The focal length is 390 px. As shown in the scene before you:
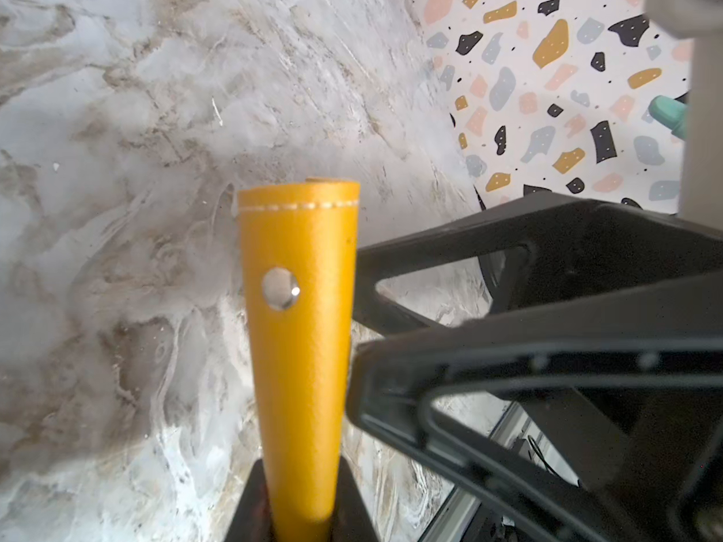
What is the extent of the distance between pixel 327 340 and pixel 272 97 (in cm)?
26.9

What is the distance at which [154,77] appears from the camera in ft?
0.67

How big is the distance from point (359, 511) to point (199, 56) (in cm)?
26.0

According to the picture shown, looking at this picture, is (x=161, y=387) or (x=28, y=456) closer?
(x=28, y=456)

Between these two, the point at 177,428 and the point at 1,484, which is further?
the point at 177,428

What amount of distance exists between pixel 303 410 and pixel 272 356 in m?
0.01

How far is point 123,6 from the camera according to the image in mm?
201

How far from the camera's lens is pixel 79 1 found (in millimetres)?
180

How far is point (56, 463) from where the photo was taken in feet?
0.43

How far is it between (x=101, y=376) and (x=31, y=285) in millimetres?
44

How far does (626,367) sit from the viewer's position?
7.5 centimetres

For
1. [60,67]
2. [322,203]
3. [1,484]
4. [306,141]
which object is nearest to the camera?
[322,203]

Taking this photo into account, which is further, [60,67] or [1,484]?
[60,67]

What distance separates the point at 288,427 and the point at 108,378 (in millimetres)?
126

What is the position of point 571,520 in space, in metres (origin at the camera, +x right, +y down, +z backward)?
(0.039, 0.045, -0.084)

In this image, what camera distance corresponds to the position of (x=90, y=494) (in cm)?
13.7

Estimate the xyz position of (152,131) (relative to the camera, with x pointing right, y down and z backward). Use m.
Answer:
(-0.115, -0.071, -0.197)

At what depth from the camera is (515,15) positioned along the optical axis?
0.66 metres

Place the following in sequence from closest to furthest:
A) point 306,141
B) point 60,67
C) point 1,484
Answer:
1. point 1,484
2. point 60,67
3. point 306,141

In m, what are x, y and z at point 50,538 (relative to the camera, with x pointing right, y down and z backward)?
(-0.111, 0.089, -0.124)

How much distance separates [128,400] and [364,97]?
361 mm

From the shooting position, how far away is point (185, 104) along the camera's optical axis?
8.65 inches

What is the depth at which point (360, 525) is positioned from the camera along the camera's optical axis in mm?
74
